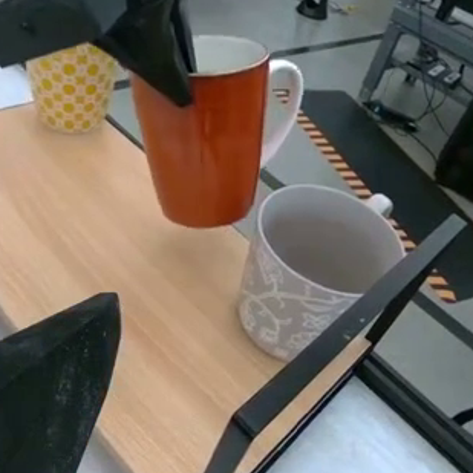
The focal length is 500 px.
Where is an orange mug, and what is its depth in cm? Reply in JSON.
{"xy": [212, 140], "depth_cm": 30.0}
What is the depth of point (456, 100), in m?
2.60
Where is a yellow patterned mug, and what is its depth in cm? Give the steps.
Position in the image: (72, 75)
Endpoints: (34, 100), (112, 81)
Size in pixels = √((112 − 34)² + (100 − 81)²) = 80 px
Physical size ≈ 7.5 cm
Distance from the camera = focal length × physical size ÷ size in pixels = 500 × 7.5 ÷ 80 = 46.9 cm
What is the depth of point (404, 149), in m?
2.50
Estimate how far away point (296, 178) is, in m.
2.07
